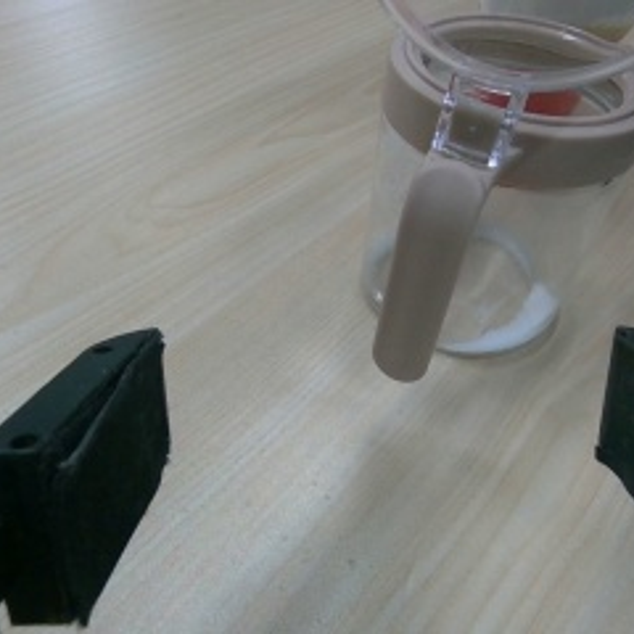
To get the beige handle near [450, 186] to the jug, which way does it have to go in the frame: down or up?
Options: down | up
down
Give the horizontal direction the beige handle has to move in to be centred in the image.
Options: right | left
left
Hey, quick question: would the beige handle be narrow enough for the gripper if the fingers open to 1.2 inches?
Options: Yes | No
Yes
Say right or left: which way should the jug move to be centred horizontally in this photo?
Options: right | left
left
